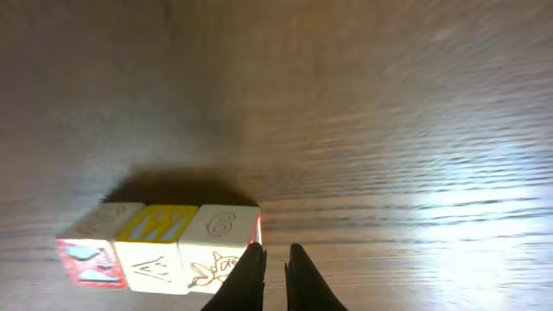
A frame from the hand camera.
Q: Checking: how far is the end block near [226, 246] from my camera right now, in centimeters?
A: 11.9 cm
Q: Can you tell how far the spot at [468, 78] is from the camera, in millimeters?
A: 106 mm
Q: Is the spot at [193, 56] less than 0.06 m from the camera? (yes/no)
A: no
